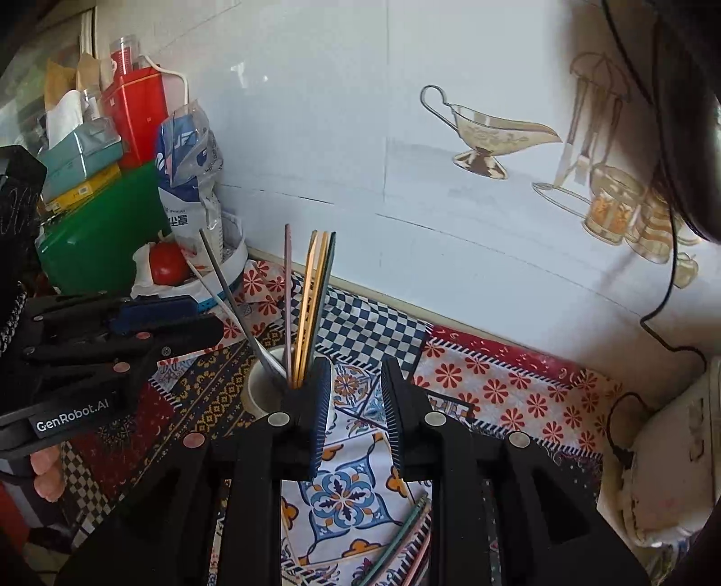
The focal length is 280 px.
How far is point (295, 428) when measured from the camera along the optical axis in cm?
7.6

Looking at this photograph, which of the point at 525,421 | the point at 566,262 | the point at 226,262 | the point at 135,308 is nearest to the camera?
the point at 135,308

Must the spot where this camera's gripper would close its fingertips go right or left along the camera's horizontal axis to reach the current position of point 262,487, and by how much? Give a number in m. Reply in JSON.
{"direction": "left", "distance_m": 0.022}

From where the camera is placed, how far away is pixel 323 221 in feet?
1.222

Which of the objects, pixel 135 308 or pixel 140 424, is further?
pixel 140 424

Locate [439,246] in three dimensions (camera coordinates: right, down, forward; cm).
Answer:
(10.1, -6.0, 31.1)

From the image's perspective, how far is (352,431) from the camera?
312 millimetres

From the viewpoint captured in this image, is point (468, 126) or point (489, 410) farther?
point (489, 410)

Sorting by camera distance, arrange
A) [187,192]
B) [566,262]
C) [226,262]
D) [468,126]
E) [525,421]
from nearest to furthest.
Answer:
[468,126] < [566,262] < [187,192] < [525,421] < [226,262]

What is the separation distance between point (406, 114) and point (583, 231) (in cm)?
21.3

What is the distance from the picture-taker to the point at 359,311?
431 millimetres

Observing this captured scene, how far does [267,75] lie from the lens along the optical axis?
0.803 ft

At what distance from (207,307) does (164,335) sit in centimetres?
34.8

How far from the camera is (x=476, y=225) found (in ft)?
0.882

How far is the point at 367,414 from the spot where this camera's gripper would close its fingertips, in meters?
0.228

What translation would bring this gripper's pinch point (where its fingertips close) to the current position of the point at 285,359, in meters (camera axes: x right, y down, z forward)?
(-0.073, 0.029, 0.157)

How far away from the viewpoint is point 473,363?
0.373 metres

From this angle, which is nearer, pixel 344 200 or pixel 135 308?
pixel 135 308

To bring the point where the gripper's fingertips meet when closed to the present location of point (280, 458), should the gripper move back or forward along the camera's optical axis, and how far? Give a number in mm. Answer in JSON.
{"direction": "back", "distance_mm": 62}

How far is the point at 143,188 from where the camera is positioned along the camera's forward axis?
366 millimetres

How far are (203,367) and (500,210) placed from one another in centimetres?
44.2

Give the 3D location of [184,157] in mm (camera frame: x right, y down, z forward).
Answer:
(-200, -167, 256)

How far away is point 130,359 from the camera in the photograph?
85 mm

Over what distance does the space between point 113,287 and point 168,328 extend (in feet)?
1.449

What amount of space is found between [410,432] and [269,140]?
0.370m

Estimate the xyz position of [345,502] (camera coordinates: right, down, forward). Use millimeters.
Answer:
(-8, 230, 251)

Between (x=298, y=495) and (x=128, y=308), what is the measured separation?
0.267 metres
